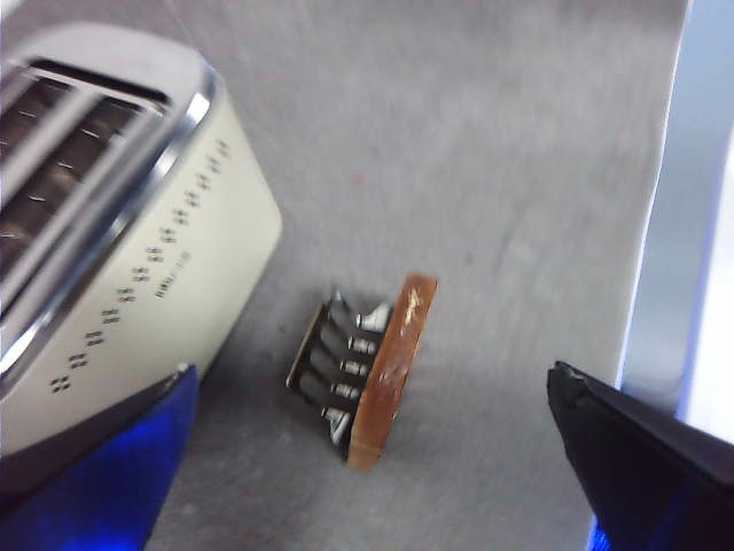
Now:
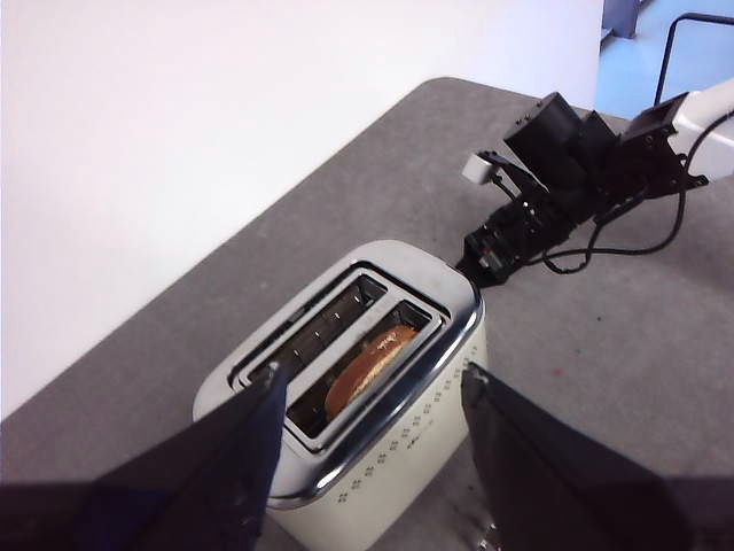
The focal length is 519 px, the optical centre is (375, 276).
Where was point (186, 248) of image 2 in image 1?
out of view
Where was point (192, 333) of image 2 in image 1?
out of view
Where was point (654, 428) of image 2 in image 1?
[465, 211]
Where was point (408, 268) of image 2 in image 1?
[104, 54]
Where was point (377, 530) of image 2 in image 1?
hidden
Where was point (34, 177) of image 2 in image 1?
out of view
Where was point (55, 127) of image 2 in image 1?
out of view
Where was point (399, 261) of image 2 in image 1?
[90, 48]
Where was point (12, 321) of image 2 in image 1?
out of view
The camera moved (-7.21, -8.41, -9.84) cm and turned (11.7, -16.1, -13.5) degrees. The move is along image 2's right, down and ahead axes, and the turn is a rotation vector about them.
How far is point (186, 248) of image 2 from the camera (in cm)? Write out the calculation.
In image 1: out of view, so can't triangulate
Estimated depth ≈ 78.8 cm
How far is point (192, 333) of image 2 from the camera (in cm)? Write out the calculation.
In image 1: out of view, so can't triangulate
Estimated depth ≈ 72.0 cm
